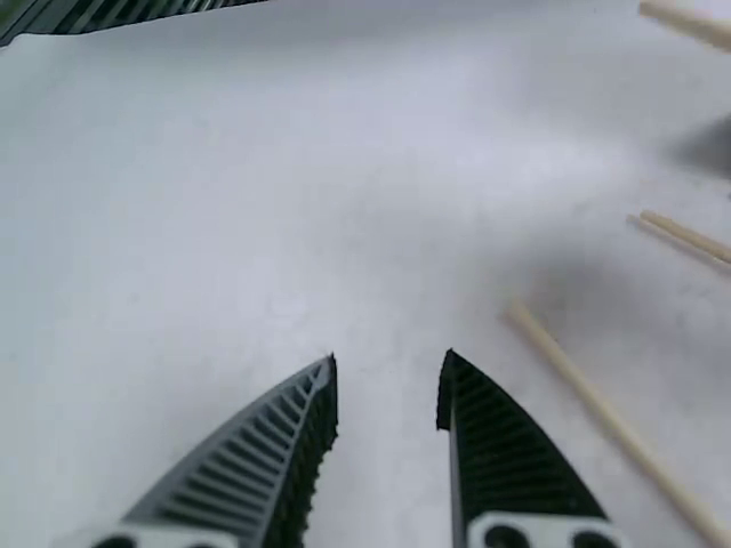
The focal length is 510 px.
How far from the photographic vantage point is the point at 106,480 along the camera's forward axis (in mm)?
211

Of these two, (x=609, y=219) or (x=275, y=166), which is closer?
(x=609, y=219)

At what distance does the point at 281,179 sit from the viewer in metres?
0.29

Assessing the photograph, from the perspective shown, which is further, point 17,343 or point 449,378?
point 17,343

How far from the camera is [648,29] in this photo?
0.935 ft

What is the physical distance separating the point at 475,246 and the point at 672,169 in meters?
0.09

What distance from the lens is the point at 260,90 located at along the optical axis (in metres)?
0.34

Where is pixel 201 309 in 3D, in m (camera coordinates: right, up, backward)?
(-0.079, -0.017, -0.248)

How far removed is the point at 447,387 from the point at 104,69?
412 mm

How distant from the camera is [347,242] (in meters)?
0.25

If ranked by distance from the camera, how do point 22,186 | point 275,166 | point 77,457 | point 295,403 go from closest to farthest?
point 295,403 < point 77,457 < point 275,166 < point 22,186

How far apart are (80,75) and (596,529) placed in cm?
47.0

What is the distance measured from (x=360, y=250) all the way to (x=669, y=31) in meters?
0.21

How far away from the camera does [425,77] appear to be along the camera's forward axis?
0.31 metres

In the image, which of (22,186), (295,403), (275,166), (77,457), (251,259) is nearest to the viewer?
(295,403)

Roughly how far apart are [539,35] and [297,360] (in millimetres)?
236

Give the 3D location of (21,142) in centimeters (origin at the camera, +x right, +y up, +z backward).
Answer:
(-25.2, 9.7, -37.8)

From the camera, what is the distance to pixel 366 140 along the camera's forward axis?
290 millimetres

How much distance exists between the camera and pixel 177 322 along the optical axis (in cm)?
24.7

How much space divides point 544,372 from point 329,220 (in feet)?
0.41

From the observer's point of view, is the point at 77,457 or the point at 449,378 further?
the point at 77,457

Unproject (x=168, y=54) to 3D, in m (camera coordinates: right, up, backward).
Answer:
(-0.152, 0.170, -0.399)

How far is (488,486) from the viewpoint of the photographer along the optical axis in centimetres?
9.1
